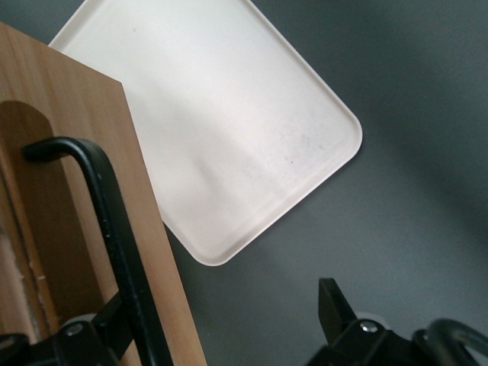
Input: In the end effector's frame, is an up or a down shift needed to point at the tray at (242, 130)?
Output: up
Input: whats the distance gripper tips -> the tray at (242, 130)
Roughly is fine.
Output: ~25 cm
